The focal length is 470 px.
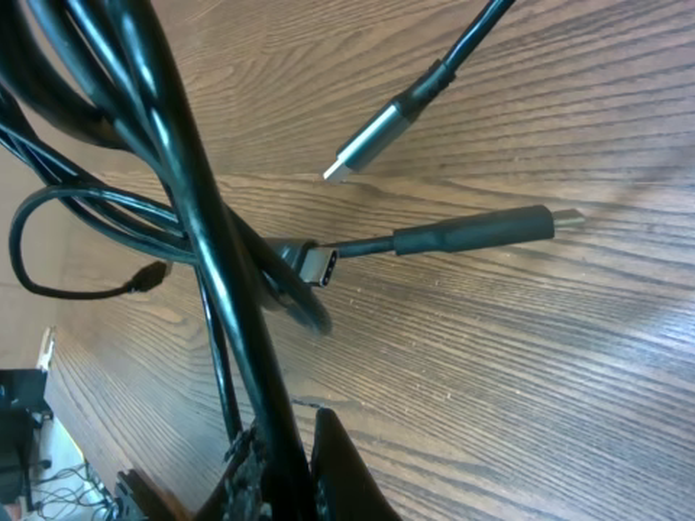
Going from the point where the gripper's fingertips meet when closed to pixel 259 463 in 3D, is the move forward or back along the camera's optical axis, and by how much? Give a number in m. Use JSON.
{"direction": "back", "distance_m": 0.026}

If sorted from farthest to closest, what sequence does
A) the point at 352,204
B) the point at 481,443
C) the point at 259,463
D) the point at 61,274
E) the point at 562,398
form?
the point at 61,274
the point at 352,204
the point at 481,443
the point at 562,398
the point at 259,463

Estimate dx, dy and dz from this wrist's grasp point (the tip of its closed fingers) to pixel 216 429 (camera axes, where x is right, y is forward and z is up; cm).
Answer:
(-12.1, 35.7, -13.1)

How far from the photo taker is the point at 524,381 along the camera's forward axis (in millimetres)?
265

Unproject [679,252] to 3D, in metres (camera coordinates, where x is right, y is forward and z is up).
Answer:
(0.152, 0.227, 0.004)

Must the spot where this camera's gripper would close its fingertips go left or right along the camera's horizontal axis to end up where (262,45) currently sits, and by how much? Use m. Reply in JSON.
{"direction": "left", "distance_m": 0.079}

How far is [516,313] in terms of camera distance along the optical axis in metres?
0.273

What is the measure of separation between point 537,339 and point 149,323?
1.535ft

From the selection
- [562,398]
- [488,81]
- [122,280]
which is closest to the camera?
[562,398]

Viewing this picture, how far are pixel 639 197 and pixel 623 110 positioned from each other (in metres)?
0.046

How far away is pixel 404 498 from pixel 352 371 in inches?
3.52

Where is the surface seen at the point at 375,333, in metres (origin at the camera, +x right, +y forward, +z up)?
(0.019, 0.336, -0.052)

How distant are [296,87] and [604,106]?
0.262m

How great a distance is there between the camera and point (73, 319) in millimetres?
773

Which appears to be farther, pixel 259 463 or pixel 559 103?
pixel 559 103

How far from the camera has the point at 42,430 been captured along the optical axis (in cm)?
341.4

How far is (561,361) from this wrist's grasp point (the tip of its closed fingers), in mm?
200

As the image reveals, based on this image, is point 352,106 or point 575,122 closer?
point 575,122

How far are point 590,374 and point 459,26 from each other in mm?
230

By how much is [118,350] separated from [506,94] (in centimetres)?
58.3

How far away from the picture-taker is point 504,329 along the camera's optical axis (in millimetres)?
276

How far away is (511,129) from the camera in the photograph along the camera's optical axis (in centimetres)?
28.6

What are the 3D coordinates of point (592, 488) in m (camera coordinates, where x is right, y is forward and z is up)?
(0.119, 0.239, -0.111)

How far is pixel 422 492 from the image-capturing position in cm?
29.8

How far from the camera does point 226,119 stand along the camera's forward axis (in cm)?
50.3

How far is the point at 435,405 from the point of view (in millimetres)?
299

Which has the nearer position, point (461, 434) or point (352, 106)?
point (461, 434)
